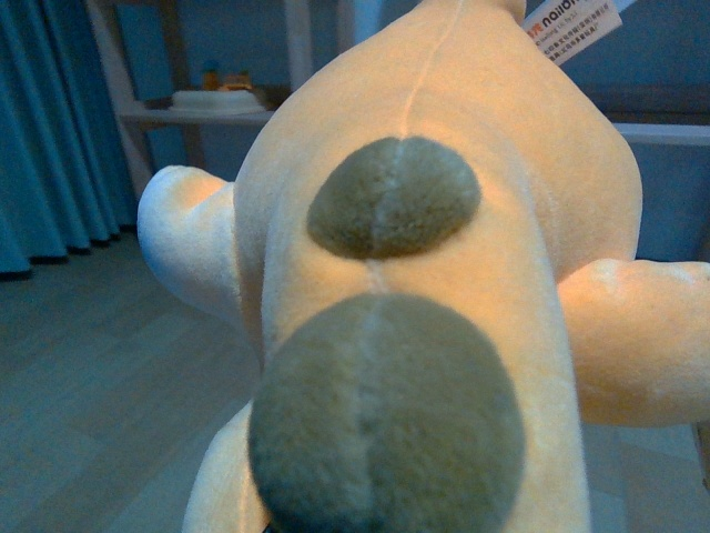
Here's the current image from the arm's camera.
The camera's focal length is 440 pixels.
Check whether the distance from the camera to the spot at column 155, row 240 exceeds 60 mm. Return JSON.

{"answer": true}

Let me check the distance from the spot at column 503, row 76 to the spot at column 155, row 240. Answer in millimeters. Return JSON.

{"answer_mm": 105}

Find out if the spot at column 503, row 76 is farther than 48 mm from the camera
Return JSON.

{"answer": true}

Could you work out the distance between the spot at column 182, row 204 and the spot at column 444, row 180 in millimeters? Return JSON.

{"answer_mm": 93}

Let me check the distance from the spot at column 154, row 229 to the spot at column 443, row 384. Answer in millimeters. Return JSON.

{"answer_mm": 103}

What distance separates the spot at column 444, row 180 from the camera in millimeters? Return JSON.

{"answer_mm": 66}

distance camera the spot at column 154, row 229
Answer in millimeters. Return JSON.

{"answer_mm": 130}

